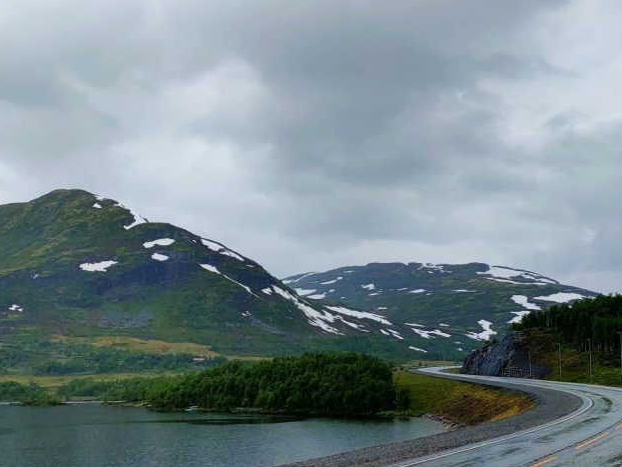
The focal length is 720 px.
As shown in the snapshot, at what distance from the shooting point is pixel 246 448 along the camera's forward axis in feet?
257

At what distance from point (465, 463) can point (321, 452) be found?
48.1 metres

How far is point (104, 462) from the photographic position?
7107cm

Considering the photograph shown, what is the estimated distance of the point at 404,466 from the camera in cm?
2686

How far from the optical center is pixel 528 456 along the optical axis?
1070 inches

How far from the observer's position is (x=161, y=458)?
71879mm

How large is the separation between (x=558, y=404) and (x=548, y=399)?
9221 mm

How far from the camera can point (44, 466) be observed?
69.3 metres

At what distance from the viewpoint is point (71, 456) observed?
254 ft

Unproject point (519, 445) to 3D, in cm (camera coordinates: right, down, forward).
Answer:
(924, 941, 3229)

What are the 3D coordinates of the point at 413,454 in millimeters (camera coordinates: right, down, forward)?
(4652, 10041, 32886)

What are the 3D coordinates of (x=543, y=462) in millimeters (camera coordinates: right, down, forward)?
(7957, 7848, 24950)

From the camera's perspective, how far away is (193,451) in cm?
7726

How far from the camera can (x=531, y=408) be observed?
68.8 metres
